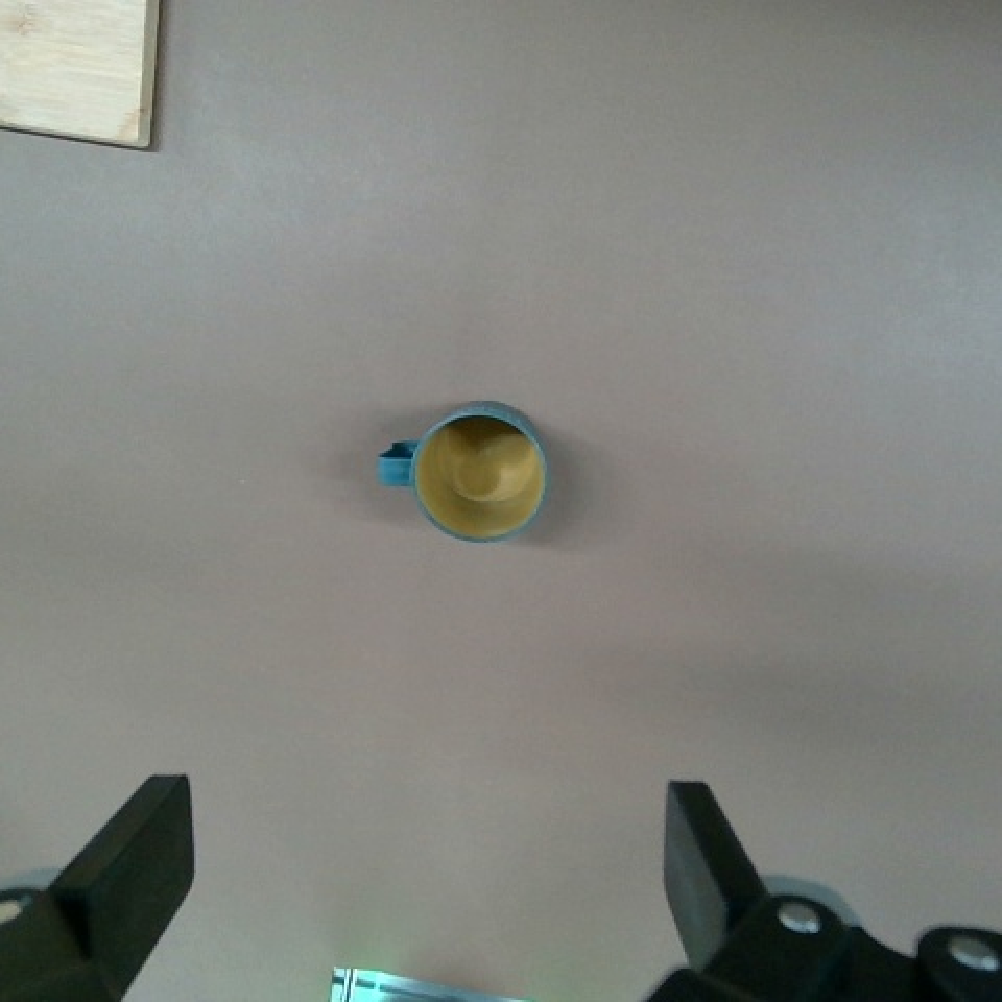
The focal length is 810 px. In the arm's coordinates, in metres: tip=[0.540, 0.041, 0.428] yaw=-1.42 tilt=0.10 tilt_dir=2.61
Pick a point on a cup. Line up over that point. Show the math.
Cup: pixel (476, 470)
Where the gripper would land: (506, 472)
Gap right in the picture ≈ -0.021 m
Gap up in the picture ≈ 0.001 m
Picture right, in the arm's axes = (cos(yaw), sin(yaw)) = (cos(-1.42), sin(-1.42)) = (0.150, -0.989)
Picture up, in the arm's axes = (-sin(yaw), cos(yaw)) = (0.989, 0.150)
Move = gap right × picture right + gap up × picture up = -0.021 × (0.150, -0.989) + 0.001 × (0.989, 0.150) = (-0.002, 0.021) m
Target = tip + move = (0.540, 0.041) + (-0.002, 0.021) = (0.538, 0.062) m
Length of the move = √((-0.002)² + 0.021²) = 0.021 m
Lined up before moving (within 0.02 m)? 0.021 ≥ 0.02, so no
